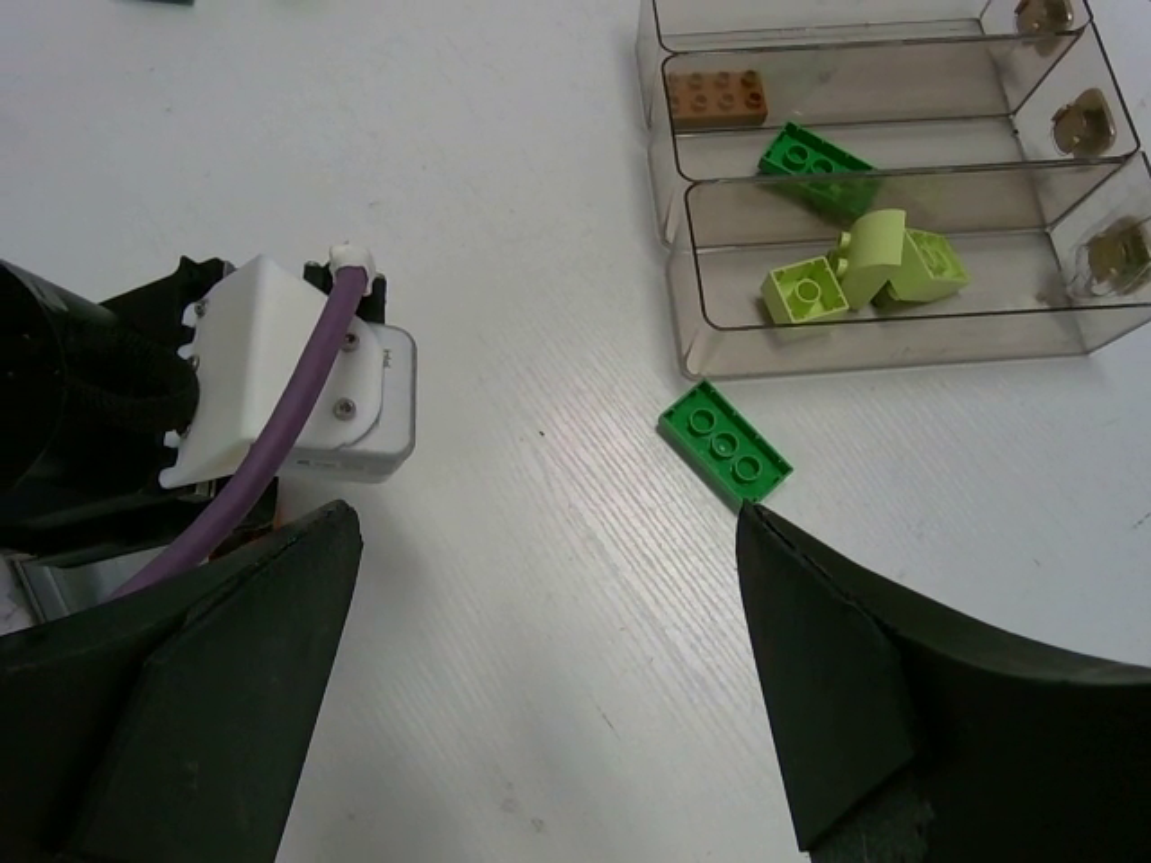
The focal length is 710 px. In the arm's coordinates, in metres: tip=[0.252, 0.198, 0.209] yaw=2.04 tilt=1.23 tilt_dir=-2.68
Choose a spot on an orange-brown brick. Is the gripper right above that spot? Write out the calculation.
Orange-brown brick: at (709, 99)
Going straight down, the gripper lands at: (549, 616)
Offset right in the picture ≈ 0.087 m
Offset up in the picture ≈ 0.292 m
Picture right, in the arm's axes = (cos(yaw), sin(yaw)) = (cos(2.04), sin(2.04)) = (-0.452, 0.892)
Picture up, in the arm's axes = (-sin(yaw), cos(yaw)) = (-0.892, -0.452)
Move = offset right × picture right + offset up × picture up = 0.087 × (-0.452, 0.892) + 0.292 × (-0.892, -0.452) = (-0.300, -0.054) m
New position = tip + move = (0.252, 0.198) + (-0.300, -0.054) = (-0.048, 0.144) m
Distance to move = √((-0.300)² + (-0.054)²) = 0.305 m
Lined up (within 0.02 m)? 0.305 ≥ 0.02, so no
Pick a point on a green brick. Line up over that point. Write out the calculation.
Green brick: at (797, 153)
Going straight down, the gripper lands at: (549, 616)
Offset right in the picture ≈ 0.136 m
Offset up in the picture ≈ 0.258 m
Picture right, in the arm's axes = (cos(yaw), sin(yaw)) = (cos(2.04), sin(2.04)) = (-0.452, 0.892)
Picture up, in the arm's axes = (-sin(yaw), cos(yaw)) = (-0.892, -0.452)
Move = offset right × picture right + offset up × picture up = 0.136 × (-0.452, 0.892) + 0.258 × (-0.892, -0.452) = (-0.292, 0.005) m
New position = tip + move = (0.252, 0.198) + (-0.292, 0.005) = (-0.040, 0.203) m
Distance to move = √((-0.292)² + 0.005²) = 0.292 m
Lined up before moving (within 0.02 m)? 0.292 ≥ 0.02, so no
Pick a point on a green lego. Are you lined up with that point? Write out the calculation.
Green lego: at (709, 432)
Going straight down, the gripper lands at: (549, 616)
Offset right in the picture ≈ 0.078 m
Offset up in the picture ≈ 0.089 m
Picture right, in the arm's axes = (cos(yaw), sin(yaw)) = (cos(2.04), sin(2.04)) = (-0.452, 0.892)
Picture up, in the arm's axes = (-sin(yaw), cos(yaw)) = (-0.892, -0.452)
Move = offset right × picture right + offset up × picture up = 0.078 × (-0.452, 0.892) + 0.089 × (-0.892, -0.452) = (-0.115, 0.029) m
New position = tip + move = (0.252, 0.198) + (-0.115, 0.029) = (0.137, 0.227) m
Distance to move = √((-0.115)² + 0.029²) = 0.119 m
Lined up (within 0.02 m)? 0.119 ≥ 0.02, so no
